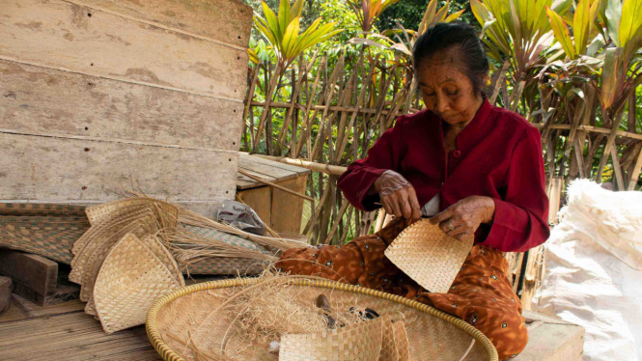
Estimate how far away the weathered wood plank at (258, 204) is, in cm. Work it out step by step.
Edges: (266, 186), (266, 225)
True size ≈ 23.8 cm
Size in pixels = 225 - 186 = 39 px
Focal length ≈ 480 px
Distance = focal length × true size / size in pixels = 480 × 23.8 / 39 = 292.9 cm
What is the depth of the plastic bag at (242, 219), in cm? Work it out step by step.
Edges: (218, 211), (267, 230)
True size ≈ 25.7 cm
Size in pixels = √((267 - 218)² + (230 - 211)²) = 53 px
Distance = focal length × true size / size in pixels = 480 × 25.7 / 53 = 232.8 cm
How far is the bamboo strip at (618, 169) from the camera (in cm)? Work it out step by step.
Edges: (613, 143), (621, 190)
True size ≈ 25.1 cm
Size in pixels = √((621 - 613)² + (190 - 143)²) = 48 px
Distance = focal length × true size / size in pixels = 480 × 25.1 / 48 = 251.0 cm
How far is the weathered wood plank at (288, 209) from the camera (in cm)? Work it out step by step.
Edges: (290, 179), (283, 234)
True size ≈ 37.9 cm
Size in pixels = √((290 - 283)² + (234 - 179)²) = 55 px
Distance = focal length × true size / size in pixels = 480 × 37.9 / 55 = 330.8 cm
